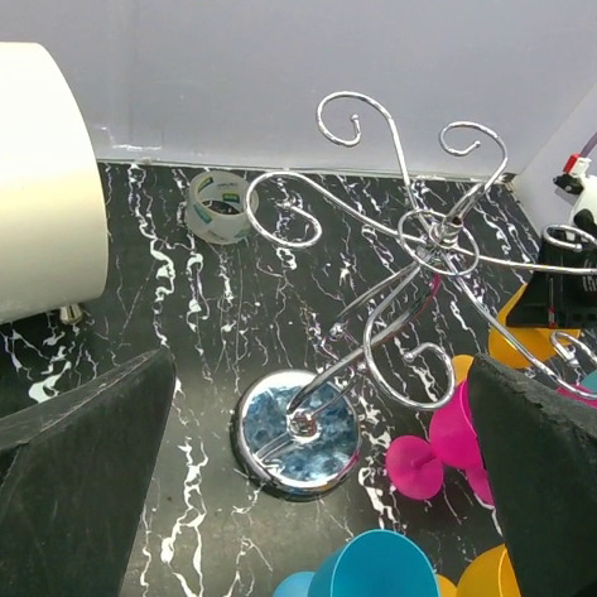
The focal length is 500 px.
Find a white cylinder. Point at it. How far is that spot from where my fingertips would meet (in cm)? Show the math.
Where the fingertips would meet: pixel (318, 360), depth ≈ 14.9 cm
White cylinder: pixel (18, 211), depth ≈ 36.3 cm
Ahead = object depth − fingertip depth = 36.3 − 14.9 = 21.4 cm
Right of the fingertips ≈ -22.5 cm
Down from the fingertips ≈ -8.3 cm
Straight-line distance = √(ahead² + right² + down²) = √(21.4² + (-22.5)² + (-8.3)²) = 32.1 cm
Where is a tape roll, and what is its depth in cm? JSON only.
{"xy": [216, 218], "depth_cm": 64.2}
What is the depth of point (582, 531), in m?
0.081
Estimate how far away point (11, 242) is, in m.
0.373
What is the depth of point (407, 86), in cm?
78.6
